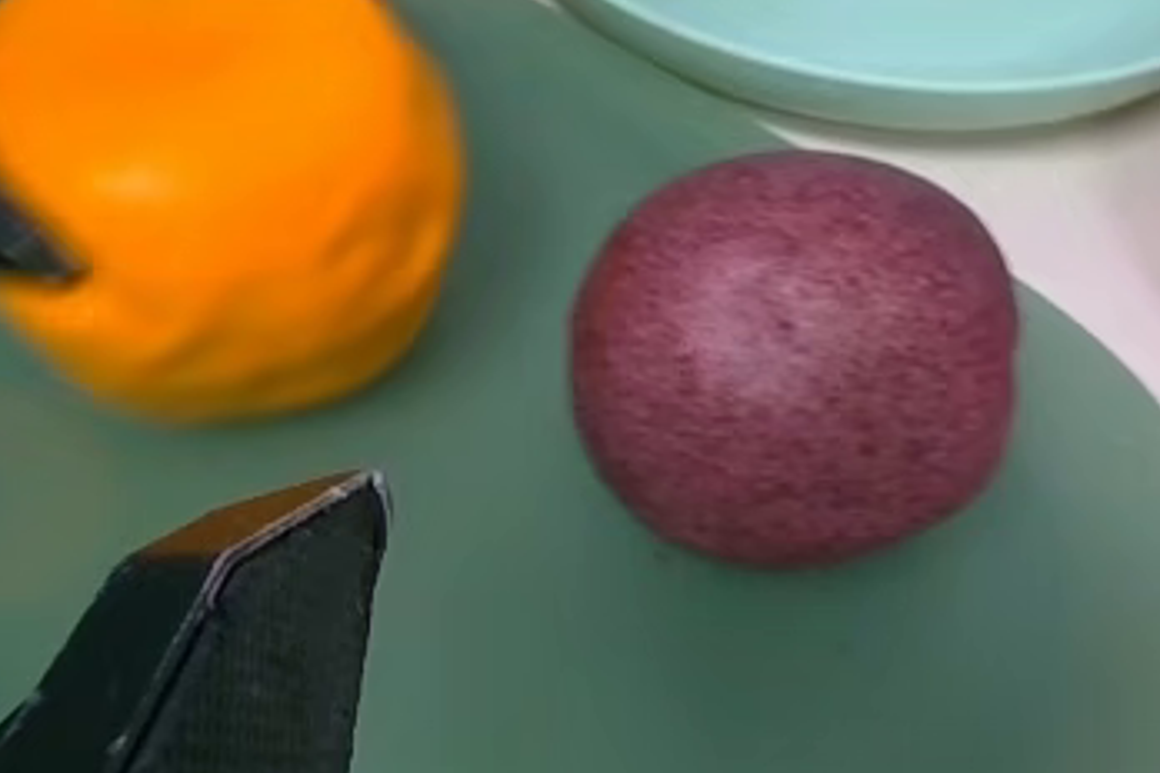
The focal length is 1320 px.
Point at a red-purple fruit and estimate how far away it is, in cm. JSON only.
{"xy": [795, 321], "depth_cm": 16.7}
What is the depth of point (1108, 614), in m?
0.205
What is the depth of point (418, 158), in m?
0.186
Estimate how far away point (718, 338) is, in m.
0.167
